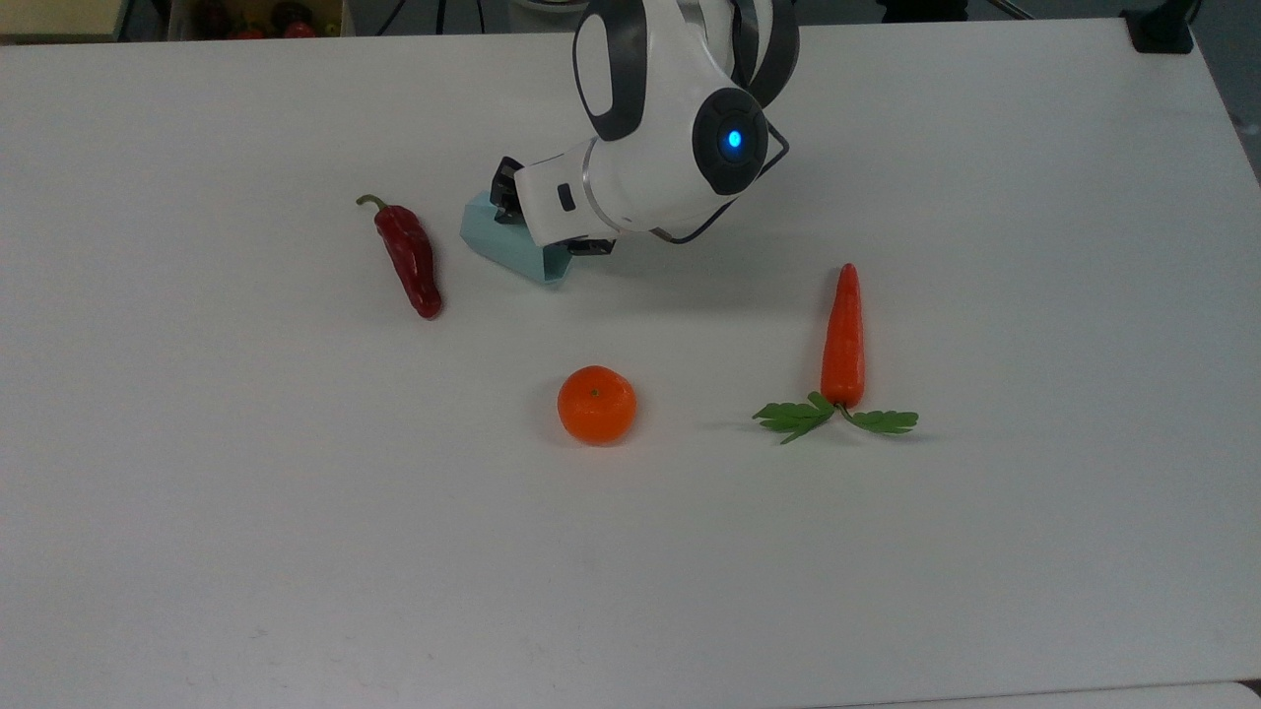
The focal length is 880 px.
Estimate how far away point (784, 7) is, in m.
0.676
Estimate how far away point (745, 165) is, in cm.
61.5
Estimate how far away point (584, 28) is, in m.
0.643
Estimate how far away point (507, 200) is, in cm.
84.9
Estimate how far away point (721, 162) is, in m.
0.603
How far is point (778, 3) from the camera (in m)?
0.675
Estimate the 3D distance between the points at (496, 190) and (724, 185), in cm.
28.4
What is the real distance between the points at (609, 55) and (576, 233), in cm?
14.6
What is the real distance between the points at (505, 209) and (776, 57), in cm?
31.0
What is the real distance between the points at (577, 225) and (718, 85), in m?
0.167
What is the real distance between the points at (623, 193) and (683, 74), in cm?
10.2
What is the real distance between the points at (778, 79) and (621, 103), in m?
0.143
